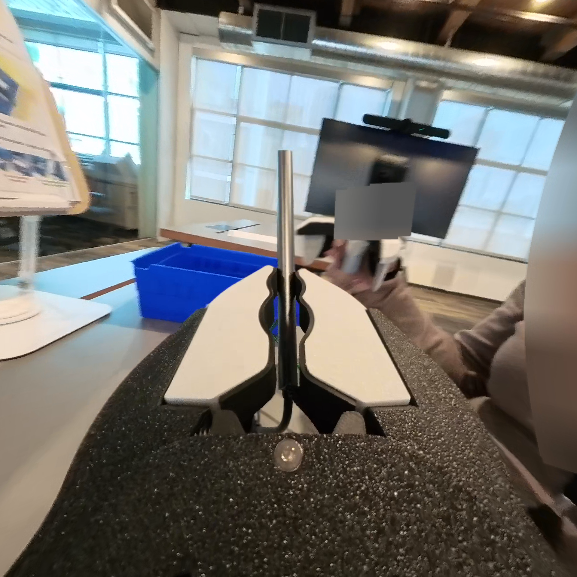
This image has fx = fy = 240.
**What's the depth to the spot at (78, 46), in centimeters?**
359.8 centimeters

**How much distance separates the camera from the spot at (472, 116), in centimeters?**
350.6 centimeters

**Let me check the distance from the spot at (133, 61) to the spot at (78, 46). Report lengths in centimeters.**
92.3 centimeters

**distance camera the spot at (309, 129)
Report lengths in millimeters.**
3796 millimeters

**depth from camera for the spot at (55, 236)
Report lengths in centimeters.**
287.2 centimeters

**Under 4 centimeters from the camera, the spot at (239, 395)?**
no

